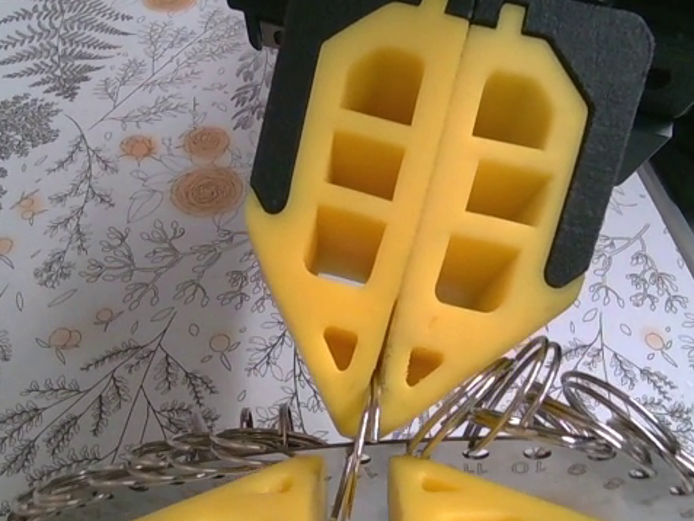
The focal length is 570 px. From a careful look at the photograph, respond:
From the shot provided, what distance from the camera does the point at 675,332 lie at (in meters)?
0.27

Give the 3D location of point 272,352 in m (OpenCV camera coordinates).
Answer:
(-0.033, 0.041, 0.250)

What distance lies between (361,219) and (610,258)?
0.838 ft

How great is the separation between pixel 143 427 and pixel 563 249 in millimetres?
195

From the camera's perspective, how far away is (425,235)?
8.1 centimetres

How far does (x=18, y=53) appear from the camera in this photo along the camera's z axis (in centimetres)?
38.1

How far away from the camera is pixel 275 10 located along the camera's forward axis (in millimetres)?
123

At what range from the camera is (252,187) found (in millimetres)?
83

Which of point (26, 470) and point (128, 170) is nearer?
point (26, 470)

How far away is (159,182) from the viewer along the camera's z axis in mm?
312

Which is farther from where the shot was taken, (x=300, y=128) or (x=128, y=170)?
(x=128, y=170)

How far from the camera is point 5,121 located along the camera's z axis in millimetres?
337

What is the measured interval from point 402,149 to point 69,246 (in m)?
0.25

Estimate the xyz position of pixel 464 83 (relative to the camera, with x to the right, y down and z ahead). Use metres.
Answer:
(0.017, -0.025, 0.081)

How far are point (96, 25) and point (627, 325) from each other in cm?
40.0

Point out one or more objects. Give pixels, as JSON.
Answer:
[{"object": "large thin metal keyring", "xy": [556, 392]}]

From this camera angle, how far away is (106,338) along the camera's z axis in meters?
0.25

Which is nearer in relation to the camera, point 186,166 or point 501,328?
point 501,328
